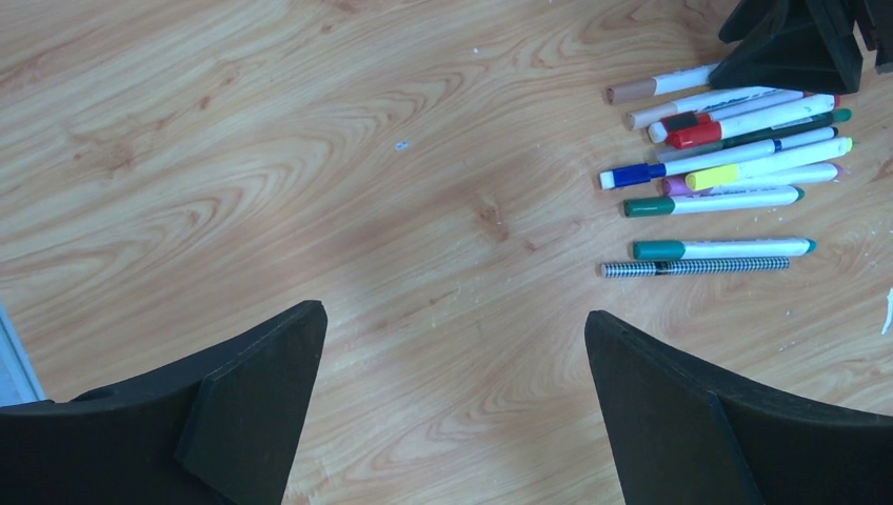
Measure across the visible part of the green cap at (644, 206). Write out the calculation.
True size: about 3.3 cm
Opposite edges: (623, 208), (674, 205)
Apparent size = sqrt((674 - 623)^2 + (208 - 205)^2) = 51 px
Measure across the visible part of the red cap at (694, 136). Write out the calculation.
True size: about 3.4 cm
Opposite edges: (667, 143), (720, 130)
Apparent size = sqrt((720 - 667)^2 + (143 - 130)^2) = 55 px
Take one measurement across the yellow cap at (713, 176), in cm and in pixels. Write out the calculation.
True size: about 3.4 cm
Opposite edges: (687, 183), (736, 171)
Apparent size = sqrt((736 - 687)^2 + (183 - 171)^2) = 50 px
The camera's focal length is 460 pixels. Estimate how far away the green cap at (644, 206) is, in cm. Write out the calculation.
Distance from the camera = focal length * true size / apparent size = 460 * 3.3 / 51 = 29.8 cm
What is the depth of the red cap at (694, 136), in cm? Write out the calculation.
Distance from the camera = focal length * true size / apparent size = 460 * 3.4 / 55 = 28.4 cm
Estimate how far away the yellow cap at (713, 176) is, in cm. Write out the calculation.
Distance from the camera = focal length * true size / apparent size = 460 * 3.4 / 50 = 31.3 cm
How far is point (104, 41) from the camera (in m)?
0.302
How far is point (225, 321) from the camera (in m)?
0.305
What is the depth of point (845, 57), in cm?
23.1
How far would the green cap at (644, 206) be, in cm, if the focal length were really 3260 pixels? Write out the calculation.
Distance from the camera = focal length * true size / apparent size = 3260 * 3.3 / 51 = 210.9 cm
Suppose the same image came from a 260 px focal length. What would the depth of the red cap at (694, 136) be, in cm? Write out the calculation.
Distance from the camera = focal length * true size / apparent size = 260 * 3.4 / 55 = 16.1 cm
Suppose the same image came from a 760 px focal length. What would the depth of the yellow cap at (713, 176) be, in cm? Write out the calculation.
Distance from the camera = focal length * true size / apparent size = 760 * 3.4 / 50 = 51.7 cm
